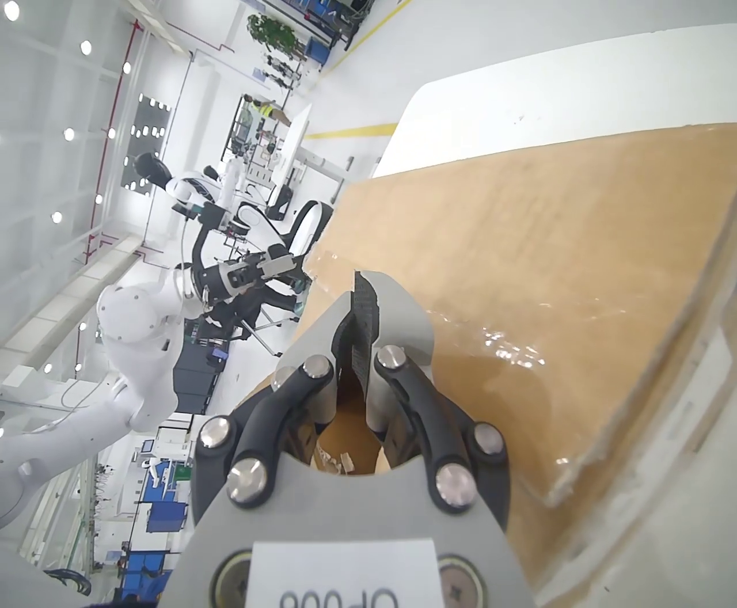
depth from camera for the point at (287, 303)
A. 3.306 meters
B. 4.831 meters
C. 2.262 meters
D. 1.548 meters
C.
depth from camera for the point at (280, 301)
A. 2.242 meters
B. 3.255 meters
A.
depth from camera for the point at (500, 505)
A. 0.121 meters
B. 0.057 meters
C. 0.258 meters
B.
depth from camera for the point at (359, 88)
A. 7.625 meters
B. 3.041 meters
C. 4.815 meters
B.
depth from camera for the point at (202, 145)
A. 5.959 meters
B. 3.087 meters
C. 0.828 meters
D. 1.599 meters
A.
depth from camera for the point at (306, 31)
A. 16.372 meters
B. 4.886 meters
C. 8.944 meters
B.
